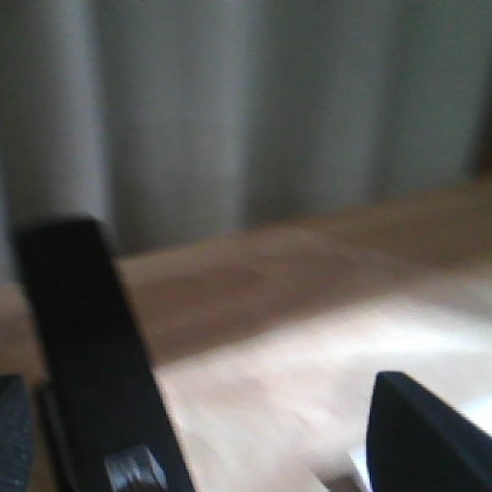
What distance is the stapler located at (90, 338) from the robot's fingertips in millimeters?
roughly 96 millimetres
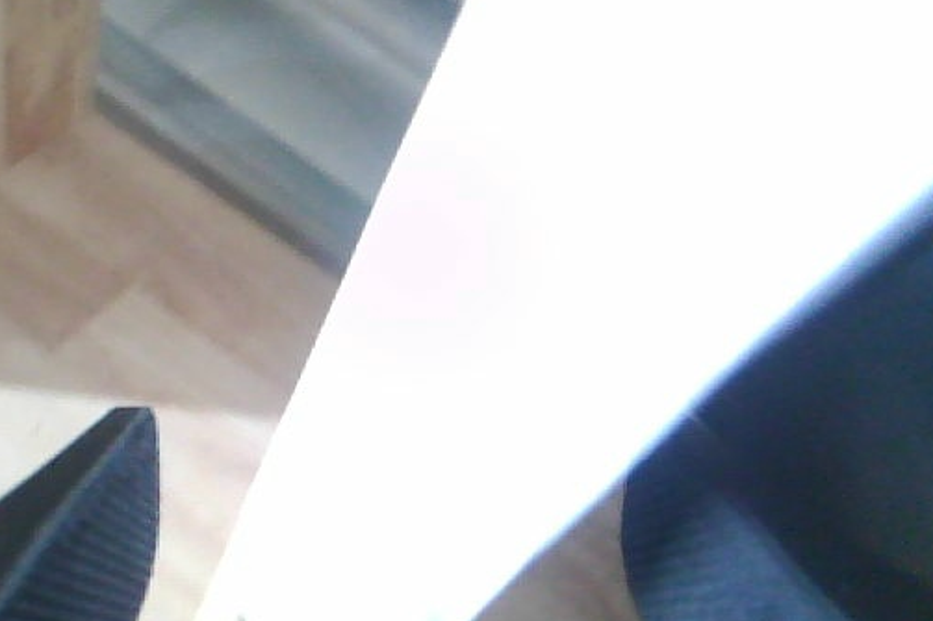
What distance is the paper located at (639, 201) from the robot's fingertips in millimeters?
roughly 56 millimetres
